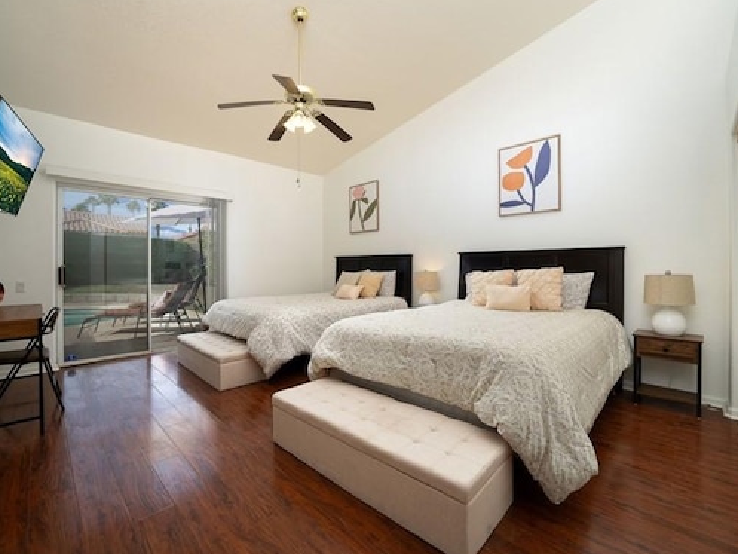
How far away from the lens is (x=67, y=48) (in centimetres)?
267

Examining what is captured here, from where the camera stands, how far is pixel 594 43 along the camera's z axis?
3.21 m

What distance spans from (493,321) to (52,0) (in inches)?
156

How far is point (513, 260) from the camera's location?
3713 mm

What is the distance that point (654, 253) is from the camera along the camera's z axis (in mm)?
3024

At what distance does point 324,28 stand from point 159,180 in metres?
2.76

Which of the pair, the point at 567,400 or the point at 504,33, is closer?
the point at 567,400

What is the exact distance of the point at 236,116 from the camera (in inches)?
155

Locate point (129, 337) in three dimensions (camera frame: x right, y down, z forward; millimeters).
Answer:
(-3073, 764, 4181)

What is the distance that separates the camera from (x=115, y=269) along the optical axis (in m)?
3.98

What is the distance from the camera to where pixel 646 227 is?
3.05m

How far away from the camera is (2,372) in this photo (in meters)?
3.24

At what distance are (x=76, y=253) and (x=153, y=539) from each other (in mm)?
3661

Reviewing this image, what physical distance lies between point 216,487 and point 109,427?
4.00 ft

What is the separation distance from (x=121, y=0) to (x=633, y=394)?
514cm

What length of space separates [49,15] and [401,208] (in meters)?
3.92

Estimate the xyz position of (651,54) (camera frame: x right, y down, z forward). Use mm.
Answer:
(2418, -1933, 2948)

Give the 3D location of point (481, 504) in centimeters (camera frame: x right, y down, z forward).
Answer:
(44, 89, 138)

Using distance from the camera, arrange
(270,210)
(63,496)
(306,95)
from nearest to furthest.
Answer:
(63,496)
(306,95)
(270,210)

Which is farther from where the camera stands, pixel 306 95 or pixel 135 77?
pixel 135 77

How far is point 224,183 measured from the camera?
4.76 metres

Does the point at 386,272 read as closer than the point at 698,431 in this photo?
No

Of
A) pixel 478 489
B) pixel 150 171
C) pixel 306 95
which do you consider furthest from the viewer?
pixel 150 171
